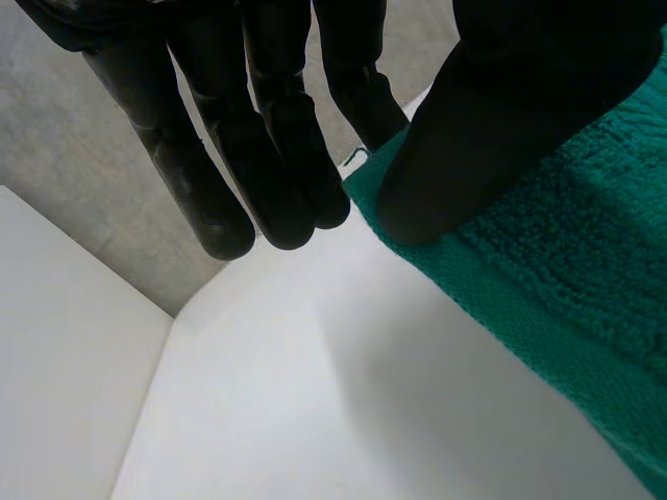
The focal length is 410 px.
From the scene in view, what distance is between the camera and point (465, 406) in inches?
6.64

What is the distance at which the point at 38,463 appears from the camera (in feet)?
1.01

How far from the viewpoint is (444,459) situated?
0.521 ft

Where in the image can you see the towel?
(563, 281)

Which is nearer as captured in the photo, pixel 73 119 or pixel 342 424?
pixel 342 424

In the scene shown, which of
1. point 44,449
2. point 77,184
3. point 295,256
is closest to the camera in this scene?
point 44,449

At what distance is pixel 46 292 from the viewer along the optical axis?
43.7 cm

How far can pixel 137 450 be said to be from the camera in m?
0.36

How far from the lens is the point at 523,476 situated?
137mm

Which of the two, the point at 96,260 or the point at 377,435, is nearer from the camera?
the point at 377,435

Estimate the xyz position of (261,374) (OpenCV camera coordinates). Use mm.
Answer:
(-55, 91, 306)

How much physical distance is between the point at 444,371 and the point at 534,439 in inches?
2.01

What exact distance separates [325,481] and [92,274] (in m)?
0.46

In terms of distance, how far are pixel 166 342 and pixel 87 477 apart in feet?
0.73

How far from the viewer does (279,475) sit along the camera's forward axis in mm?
215

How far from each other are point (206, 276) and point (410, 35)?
435 millimetres

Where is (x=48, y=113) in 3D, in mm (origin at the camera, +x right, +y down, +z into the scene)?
(-348, -171, 493)

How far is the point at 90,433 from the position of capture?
1.177 feet
